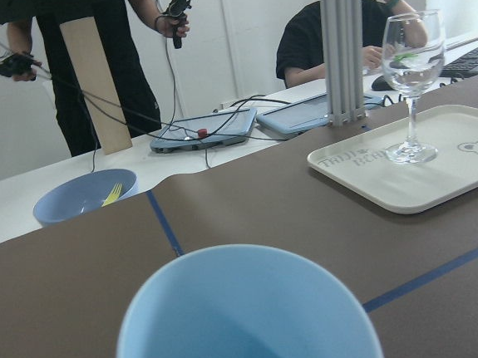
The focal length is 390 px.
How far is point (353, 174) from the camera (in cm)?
55.3
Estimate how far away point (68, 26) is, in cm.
107.2
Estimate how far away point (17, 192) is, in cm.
109.1
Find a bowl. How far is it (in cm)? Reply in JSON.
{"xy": [81, 195], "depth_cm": 79.5}
